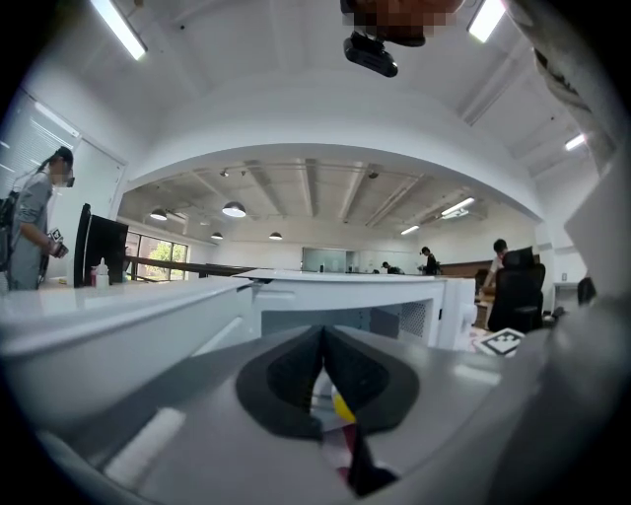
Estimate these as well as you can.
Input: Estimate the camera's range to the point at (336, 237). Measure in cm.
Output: Its depth is about 458.5 cm.
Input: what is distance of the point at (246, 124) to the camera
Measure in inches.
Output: Roughly 46.1 in.
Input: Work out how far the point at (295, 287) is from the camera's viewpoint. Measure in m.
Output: The camera is 0.143 m from the point at (295, 287).
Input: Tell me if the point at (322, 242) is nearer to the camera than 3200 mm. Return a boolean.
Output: False
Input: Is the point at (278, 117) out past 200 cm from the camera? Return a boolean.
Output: False
